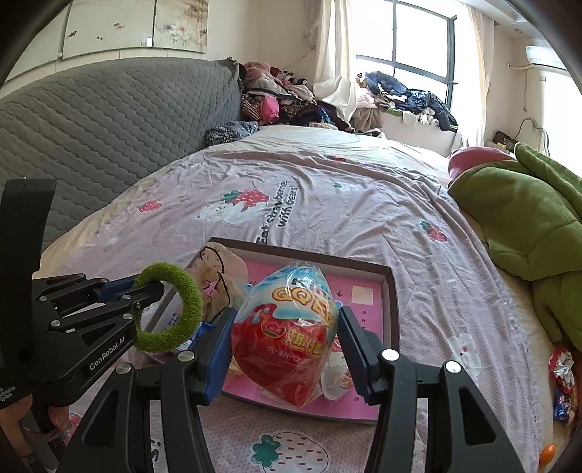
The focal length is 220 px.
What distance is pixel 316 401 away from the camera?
199 mm

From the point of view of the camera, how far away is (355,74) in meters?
1.70

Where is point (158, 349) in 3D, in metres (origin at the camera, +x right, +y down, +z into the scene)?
(-0.094, 0.068, 0.129)

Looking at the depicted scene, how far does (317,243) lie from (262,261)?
0.352 ft

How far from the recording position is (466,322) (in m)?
0.26

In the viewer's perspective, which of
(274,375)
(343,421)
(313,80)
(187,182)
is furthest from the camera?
(313,80)

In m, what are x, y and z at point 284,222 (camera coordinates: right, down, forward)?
(-0.008, -0.064, 0.445)

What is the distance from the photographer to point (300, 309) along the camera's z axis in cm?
9.8

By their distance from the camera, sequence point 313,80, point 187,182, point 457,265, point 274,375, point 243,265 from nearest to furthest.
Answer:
point 274,375 → point 243,265 → point 457,265 → point 187,182 → point 313,80

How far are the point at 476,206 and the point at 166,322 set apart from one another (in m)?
0.76

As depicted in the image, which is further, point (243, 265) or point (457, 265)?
point (457, 265)

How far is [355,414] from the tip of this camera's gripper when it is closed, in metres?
0.16

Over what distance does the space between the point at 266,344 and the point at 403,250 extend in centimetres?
37.3

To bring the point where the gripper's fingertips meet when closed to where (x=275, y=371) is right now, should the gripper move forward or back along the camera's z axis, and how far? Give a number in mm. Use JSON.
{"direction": "back", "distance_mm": 39}

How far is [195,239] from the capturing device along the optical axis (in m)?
0.40

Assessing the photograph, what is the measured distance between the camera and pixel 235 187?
0.56 meters

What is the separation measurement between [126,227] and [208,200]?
0.22m

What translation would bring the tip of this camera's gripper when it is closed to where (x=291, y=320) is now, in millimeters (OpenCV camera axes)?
(0, -8, -35)

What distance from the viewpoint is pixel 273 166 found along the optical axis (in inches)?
26.54

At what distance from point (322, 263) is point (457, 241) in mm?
341

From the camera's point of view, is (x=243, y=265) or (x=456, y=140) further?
(x=456, y=140)

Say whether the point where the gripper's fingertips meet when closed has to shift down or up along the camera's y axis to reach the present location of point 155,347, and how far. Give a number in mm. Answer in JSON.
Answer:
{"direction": "down", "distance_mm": 29}

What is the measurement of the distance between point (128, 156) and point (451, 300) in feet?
3.44

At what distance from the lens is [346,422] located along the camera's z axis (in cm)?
17.7

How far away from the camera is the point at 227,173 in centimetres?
62.3

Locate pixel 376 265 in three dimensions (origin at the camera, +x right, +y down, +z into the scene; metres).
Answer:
(0.132, 0.017, 0.318)

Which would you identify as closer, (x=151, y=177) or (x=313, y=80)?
(x=151, y=177)
